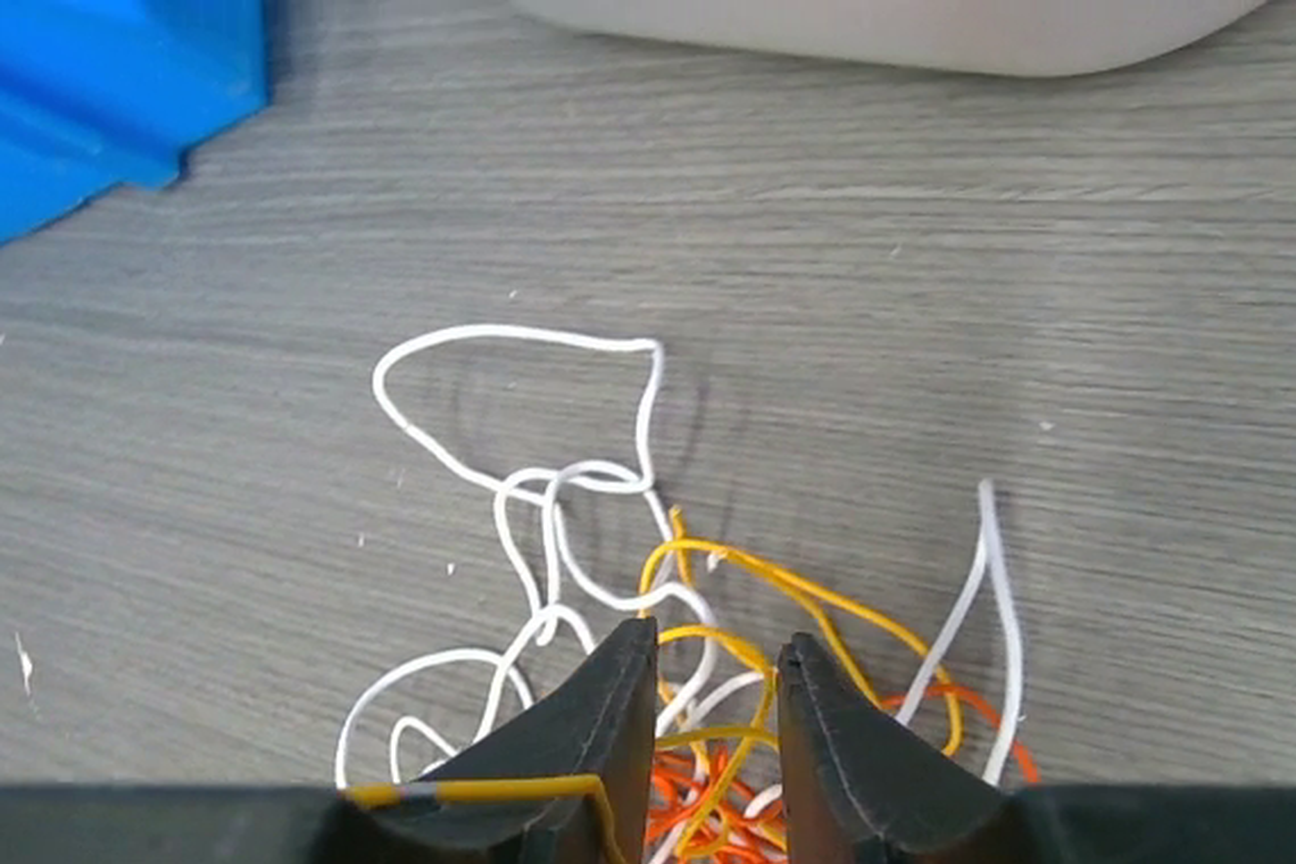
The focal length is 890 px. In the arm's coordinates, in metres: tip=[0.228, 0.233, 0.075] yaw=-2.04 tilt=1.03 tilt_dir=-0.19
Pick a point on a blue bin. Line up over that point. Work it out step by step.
Blue bin: at (114, 85)
Where the gripper would land: (830, 646)
Error right in the picture ≈ -0.202 m
Error up in the picture ≈ 0.162 m
Picture right, in the arm's axes = (cos(yaw), sin(yaw)) = (cos(-2.04), sin(-2.04)) = (-0.452, -0.892)
Picture up, in the arm's axes = (-sin(yaw), cos(yaw)) = (0.892, -0.452)
Move = error right · picture right + error up · picture up = -0.202 · (-0.452, -0.892) + 0.162 · (0.892, -0.452) = (0.236, 0.107) m
New position = tip + move = (0.228, 0.233) + (0.236, 0.107) = (0.464, 0.340) m
Length of the move = √(0.236² + 0.107²) = 0.259 m
Already lined up (within 0.02 m)? 0.259 ≥ 0.02, so no
